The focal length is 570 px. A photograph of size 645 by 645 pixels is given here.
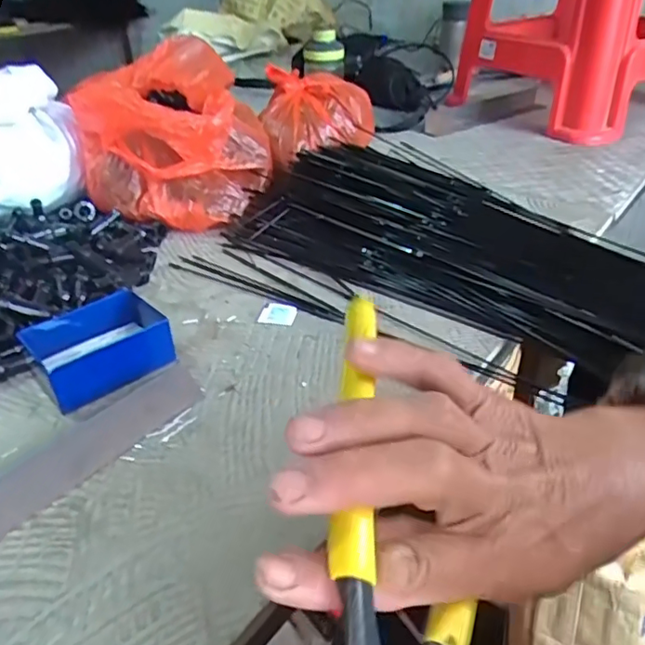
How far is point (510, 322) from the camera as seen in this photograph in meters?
0.550

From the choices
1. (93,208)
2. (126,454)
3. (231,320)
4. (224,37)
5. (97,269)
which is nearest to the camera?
(126,454)

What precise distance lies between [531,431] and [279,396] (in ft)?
0.985

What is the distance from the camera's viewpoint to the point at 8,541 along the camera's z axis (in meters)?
0.376

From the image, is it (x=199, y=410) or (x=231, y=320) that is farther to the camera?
(x=231, y=320)

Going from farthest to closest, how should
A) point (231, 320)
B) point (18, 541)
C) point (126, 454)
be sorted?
point (231, 320) > point (126, 454) > point (18, 541)

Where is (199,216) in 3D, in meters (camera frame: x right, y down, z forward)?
(-0.166, -0.144, 0.773)

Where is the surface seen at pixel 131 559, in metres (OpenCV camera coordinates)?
(-0.121, 0.150, 0.362)

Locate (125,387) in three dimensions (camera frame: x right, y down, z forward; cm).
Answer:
(-17.4, 5.7, 50.4)

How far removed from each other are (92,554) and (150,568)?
4.2 centimetres

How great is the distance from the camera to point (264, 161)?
81.9 centimetres

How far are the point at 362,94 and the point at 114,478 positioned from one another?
758 mm

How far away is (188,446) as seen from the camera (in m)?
0.441

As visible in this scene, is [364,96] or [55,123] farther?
[364,96]

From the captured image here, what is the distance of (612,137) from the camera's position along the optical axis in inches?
39.60

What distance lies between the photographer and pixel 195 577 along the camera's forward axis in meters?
0.349

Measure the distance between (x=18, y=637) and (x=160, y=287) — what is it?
41.1 centimetres

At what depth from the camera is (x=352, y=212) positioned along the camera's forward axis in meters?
0.716

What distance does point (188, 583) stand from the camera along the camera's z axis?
0.346m

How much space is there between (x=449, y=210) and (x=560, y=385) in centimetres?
24.1

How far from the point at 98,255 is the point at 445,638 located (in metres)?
0.604

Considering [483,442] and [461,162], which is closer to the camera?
[483,442]

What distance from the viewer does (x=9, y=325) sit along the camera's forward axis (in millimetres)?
523
